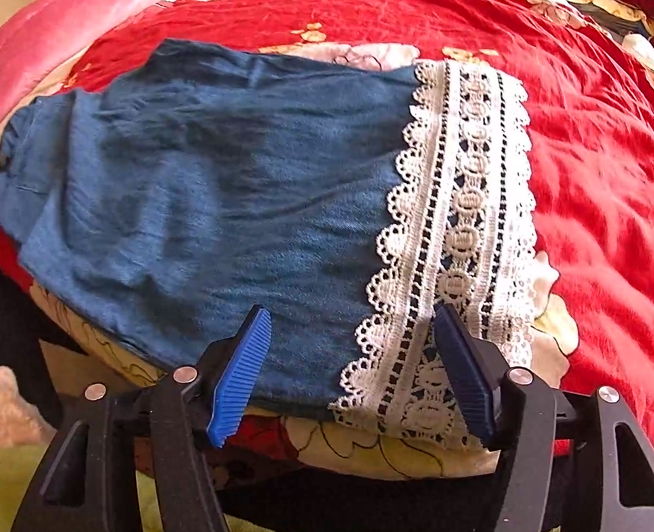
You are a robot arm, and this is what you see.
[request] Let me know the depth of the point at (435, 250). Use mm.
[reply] I'd estimate 126 millimeters.
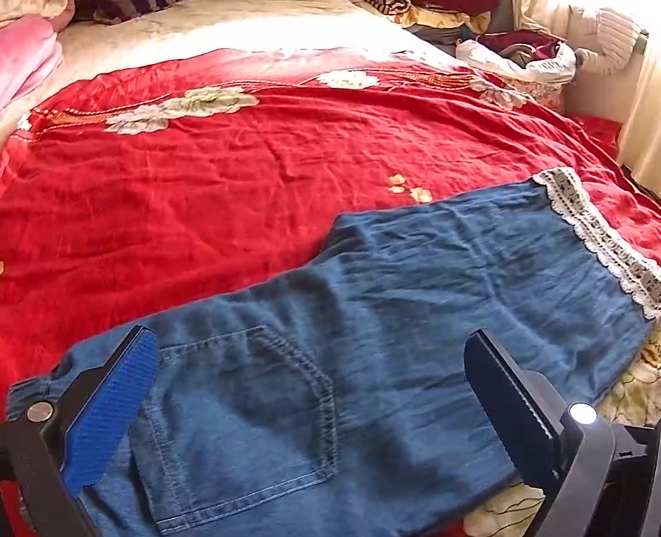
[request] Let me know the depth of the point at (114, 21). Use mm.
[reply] I'd estimate 953 millimeters.
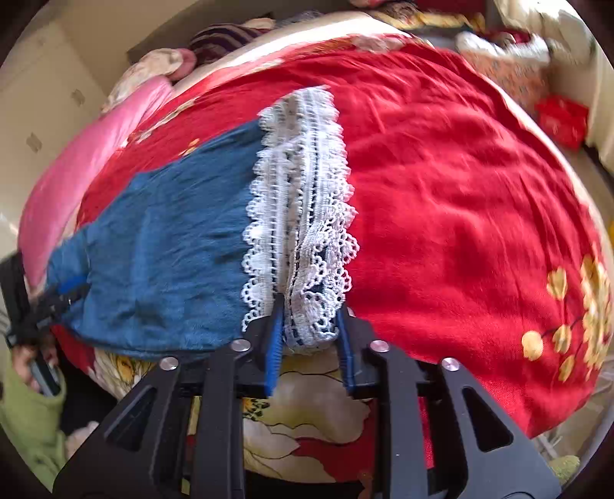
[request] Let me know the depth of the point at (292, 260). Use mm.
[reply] I'd estimate 123 millimeters.
